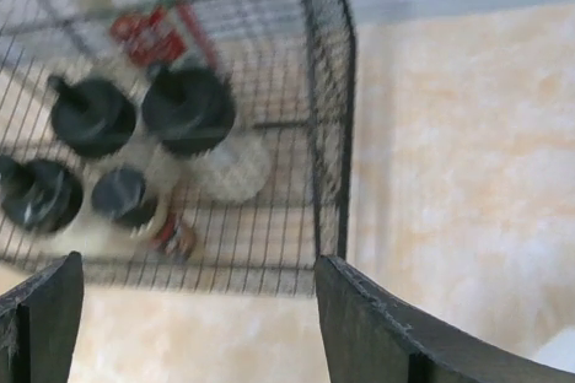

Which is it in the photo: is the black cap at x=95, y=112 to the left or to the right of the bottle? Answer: Left.
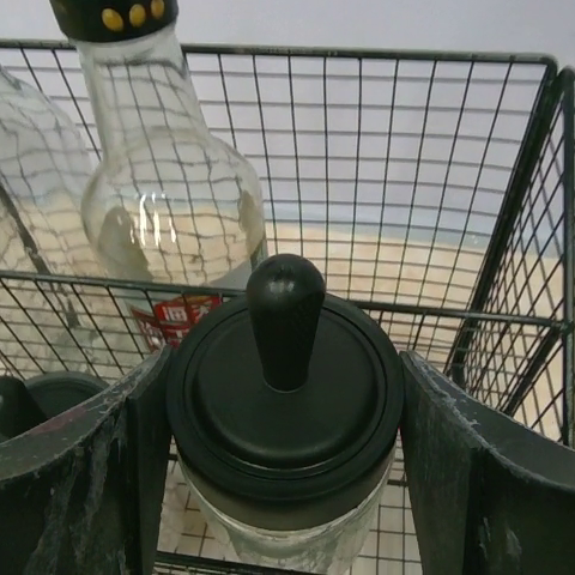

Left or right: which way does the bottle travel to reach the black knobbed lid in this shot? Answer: Right.
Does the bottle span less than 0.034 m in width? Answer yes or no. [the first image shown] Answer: No.
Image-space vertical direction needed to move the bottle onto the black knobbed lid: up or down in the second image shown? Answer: Down.
